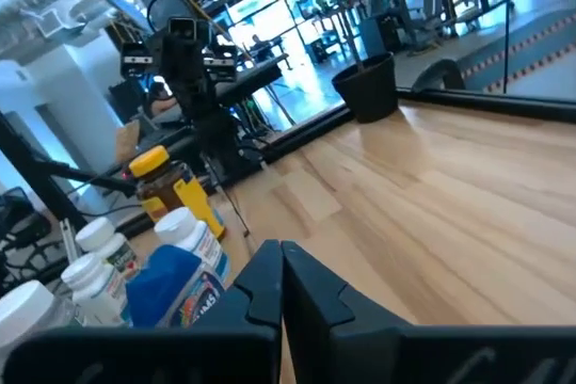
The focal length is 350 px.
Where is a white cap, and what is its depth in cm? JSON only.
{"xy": [14, 314], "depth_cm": 24.0}
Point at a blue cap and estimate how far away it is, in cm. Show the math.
Pixel: (159, 282)
Edge pixels: (131, 319), (181, 249)
Span in the image = √((181 − 131)² + (319 − 249)²) = 86 px
Actual span ≈ 6.1 cm
Depth = focal length × actual span ÷ span in the image = 350 × 6.1 ÷ 86 = 24.8 cm
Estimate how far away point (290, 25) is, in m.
4.041
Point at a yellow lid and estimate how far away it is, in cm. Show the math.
Pixel: (152, 159)
Edge pixels: (131, 171), (165, 151)
Span in the image = √((165 − 131)² + (171 − 151)²) = 39 px
Actual span ≈ 4.6 cm
Depth = focal length × actual span ÷ span in the image = 350 × 4.6 ÷ 39 = 41.3 cm
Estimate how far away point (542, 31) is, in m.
2.827
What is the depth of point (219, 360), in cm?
3.7
